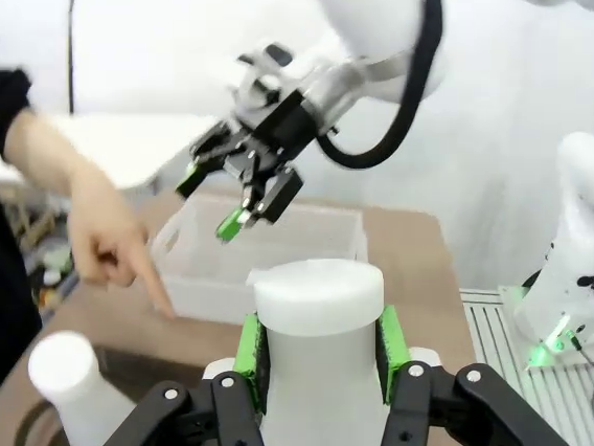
<question>closer to camera: point (390, 16) or point (174, 356)? Answer in a sentence.</question>
<answer>Point (390, 16) is in front.</answer>
<question>How far is point (66, 403) from me, looking through this camera? No need to be exact. Answer in a sentence.</question>
<answer>The camera is 199 millimeters from point (66, 403).</answer>
<question>Between point (367, 173) and point (433, 35), how far is it? No need to be exact. Answer in a sentence.</question>
<answer>My estimate is 1142 millimeters.</answer>
<question>Tell me how much more distant point (264, 29) is than point (433, 35). No need to be exact. Tell me briefly.</question>
<answer>901 millimeters farther.</answer>
<question>How far is point (353, 126) from me, looking through this camera? No need to be exact. Tell me briefly.</question>
<answer>Around 1342 millimeters.</answer>
<question>At what distance from the camera does point (367, 173) appear? No need to be exact. Answer in a sentence.</question>
<answer>The camera is 1435 millimeters from point (367, 173).</answer>
